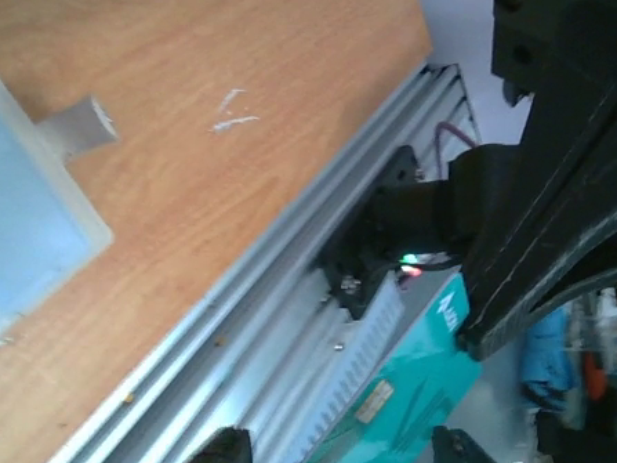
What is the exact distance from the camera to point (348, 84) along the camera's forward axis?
481 millimetres

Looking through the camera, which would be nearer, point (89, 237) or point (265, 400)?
point (89, 237)

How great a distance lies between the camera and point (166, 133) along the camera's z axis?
31.4 cm

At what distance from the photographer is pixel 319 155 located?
43.6 cm

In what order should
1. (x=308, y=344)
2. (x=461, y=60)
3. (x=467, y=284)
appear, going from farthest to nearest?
(x=461, y=60)
(x=308, y=344)
(x=467, y=284)

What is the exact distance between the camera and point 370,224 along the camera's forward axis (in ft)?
1.513

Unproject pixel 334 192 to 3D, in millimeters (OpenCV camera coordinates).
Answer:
(22, -31, 449)

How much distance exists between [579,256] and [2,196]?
224 mm

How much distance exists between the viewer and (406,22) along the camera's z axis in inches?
23.24

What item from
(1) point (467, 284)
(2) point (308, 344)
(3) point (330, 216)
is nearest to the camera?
(1) point (467, 284)

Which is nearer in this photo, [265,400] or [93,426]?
[93,426]

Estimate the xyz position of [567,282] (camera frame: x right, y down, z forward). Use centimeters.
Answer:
(6.3, 1.2, 12.6)

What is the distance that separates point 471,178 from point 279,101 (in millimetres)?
154

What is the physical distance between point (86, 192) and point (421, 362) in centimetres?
21.4

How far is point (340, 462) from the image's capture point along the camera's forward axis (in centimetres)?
10.7

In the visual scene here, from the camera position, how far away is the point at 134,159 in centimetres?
29.5

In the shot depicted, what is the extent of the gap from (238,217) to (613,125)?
269 millimetres

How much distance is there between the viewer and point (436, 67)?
2.256 feet

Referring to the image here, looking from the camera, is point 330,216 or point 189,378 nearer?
point 189,378

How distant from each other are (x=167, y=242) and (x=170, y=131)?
64 mm

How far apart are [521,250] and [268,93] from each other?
12.12 inches

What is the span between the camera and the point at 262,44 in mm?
392

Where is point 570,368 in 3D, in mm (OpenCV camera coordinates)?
(400, 208, 790)
